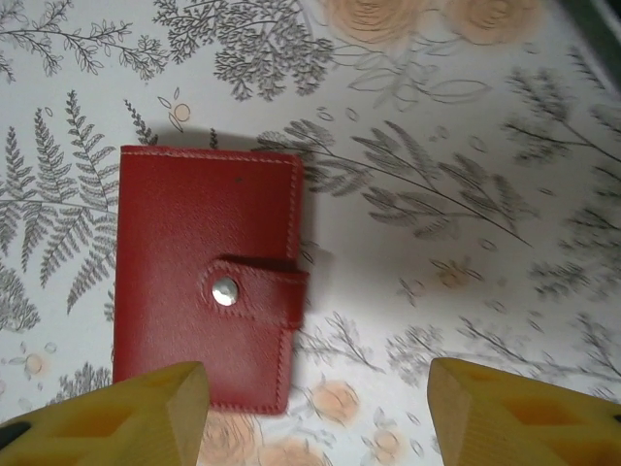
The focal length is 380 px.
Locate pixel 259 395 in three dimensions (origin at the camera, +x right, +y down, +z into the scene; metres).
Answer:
(-0.021, 0.065, 0.150)

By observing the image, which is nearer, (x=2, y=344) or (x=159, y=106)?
(x=159, y=106)

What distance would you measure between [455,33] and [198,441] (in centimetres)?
15.2

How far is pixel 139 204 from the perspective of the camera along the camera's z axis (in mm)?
146

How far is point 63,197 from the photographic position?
6.89 inches

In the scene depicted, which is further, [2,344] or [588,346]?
[2,344]

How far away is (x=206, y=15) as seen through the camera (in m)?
0.155

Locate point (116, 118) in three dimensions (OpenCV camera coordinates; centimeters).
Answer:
(-8.7, -5.0, 16.7)

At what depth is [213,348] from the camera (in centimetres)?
14.7

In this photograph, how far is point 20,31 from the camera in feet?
0.569

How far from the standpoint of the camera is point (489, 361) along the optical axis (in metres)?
0.142

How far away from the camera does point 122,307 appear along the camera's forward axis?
15.2cm

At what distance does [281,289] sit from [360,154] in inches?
2.34

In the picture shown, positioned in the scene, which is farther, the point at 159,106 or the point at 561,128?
the point at 159,106

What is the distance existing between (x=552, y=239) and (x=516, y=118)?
4.5cm

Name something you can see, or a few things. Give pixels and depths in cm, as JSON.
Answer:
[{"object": "card holder", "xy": [204, 282], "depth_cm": 14.2}]

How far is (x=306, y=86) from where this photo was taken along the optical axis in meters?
0.149

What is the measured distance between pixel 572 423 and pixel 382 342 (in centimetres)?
8.8
